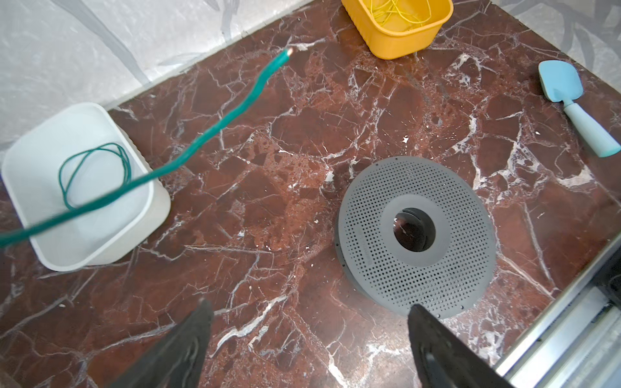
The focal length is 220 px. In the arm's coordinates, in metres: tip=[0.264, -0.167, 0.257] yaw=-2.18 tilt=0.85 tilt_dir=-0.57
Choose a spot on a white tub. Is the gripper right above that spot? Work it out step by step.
White tub: pixel (157, 215)
Going straight down, the gripper lands at: (313, 297)
Error right in the picture ≈ -0.239 m
Error up in the picture ≈ 0.110 m
Picture right, in the arm's axes = (cos(yaw), sin(yaw)) = (cos(-2.18), sin(-2.18)) = (-0.572, -0.820)
Picture up, in the arm's axes = (-sin(yaw), cos(yaw)) = (0.820, -0.572)
Move = error right * picture right + error up * picture up = -0.239 * (-0.572, -0.820) + 0.110 * (0.820, -0.572) = (0.227, 0.133) m
Target = tip + move = (0.264, -0.167) + (0.227, 0.133) = (0.491, -0.034) m
Distance to move = sqrt(0.227^2 + 0.133^2) = 0.263 m
Lined up (within 0.02 m)? 0.263 >= 0.02, so no
